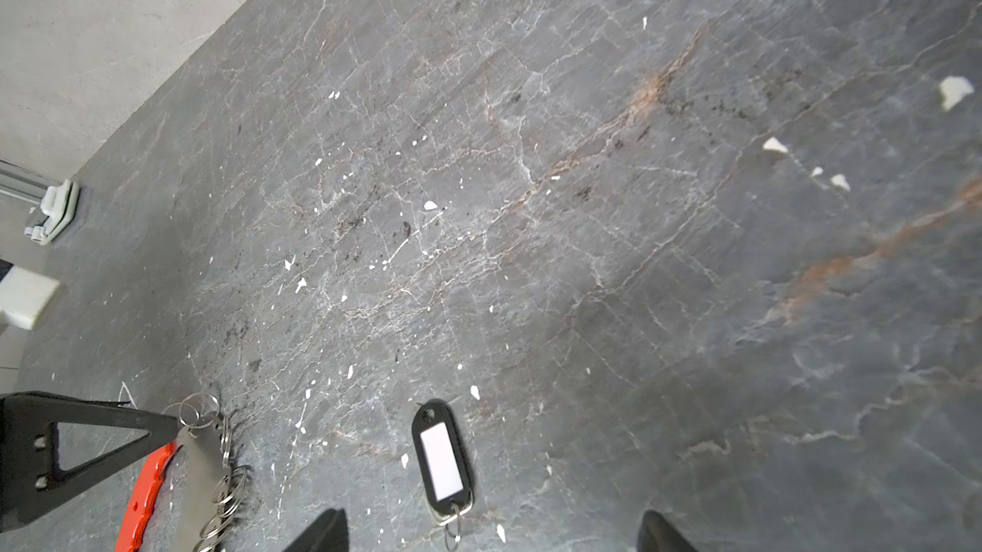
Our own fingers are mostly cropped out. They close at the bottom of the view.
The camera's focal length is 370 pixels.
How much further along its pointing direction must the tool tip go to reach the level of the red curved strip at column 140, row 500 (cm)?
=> 13.1
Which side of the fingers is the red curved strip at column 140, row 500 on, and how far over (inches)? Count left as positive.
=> +10.8
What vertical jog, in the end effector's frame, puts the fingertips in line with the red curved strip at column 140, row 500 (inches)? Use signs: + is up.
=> -6.3
